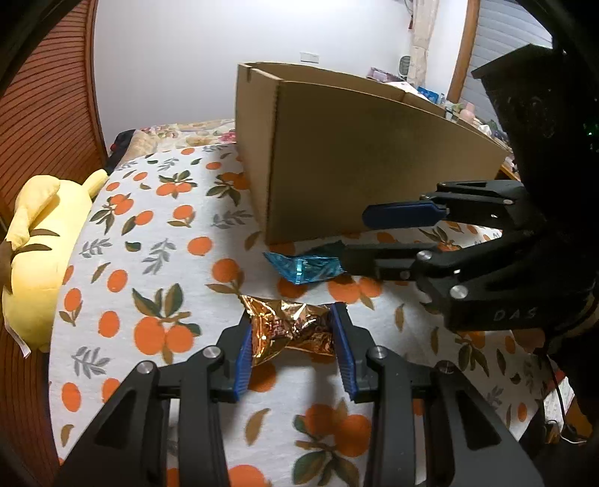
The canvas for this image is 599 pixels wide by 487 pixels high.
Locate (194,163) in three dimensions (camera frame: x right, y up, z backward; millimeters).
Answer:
(-133, 108, -259)

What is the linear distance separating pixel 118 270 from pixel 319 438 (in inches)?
7.24

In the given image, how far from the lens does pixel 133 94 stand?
118.7 cm

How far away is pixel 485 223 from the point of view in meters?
0.117

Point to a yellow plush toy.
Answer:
(41, 244)

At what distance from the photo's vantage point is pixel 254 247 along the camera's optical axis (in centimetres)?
18.0

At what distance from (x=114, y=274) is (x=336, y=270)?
175mm

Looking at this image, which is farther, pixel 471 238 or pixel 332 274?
pixel 471 238

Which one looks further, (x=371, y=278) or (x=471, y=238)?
(x=471, y=238)

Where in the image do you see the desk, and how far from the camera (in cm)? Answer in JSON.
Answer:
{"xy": [157, 262], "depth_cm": 15.5}

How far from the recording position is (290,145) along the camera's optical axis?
121 millimetres

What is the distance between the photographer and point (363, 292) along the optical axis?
0.539 ft

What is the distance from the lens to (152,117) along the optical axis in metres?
1.425

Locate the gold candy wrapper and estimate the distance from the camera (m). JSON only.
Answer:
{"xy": [290, 332], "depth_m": 0.105}

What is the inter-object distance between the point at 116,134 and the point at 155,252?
2.148m

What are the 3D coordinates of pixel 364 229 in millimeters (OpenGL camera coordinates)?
(62, 18, -207)

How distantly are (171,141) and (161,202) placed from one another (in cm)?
92.8

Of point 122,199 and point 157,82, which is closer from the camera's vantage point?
point 122,199

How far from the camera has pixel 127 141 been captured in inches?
27.15

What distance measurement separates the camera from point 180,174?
239mm
